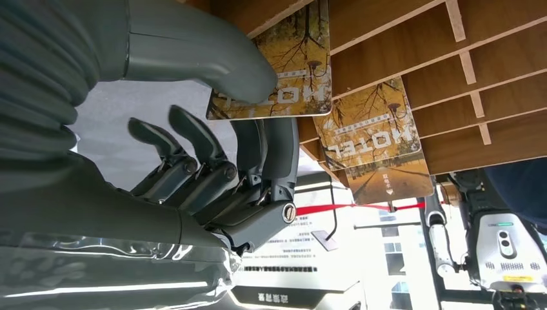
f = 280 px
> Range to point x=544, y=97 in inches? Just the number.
5.3
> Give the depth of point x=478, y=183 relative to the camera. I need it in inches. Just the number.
56.3
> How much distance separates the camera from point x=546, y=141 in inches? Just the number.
6.1
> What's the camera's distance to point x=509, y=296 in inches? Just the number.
54.6
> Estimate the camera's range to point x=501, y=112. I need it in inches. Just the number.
5.6
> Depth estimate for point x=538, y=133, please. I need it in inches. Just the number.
6.2
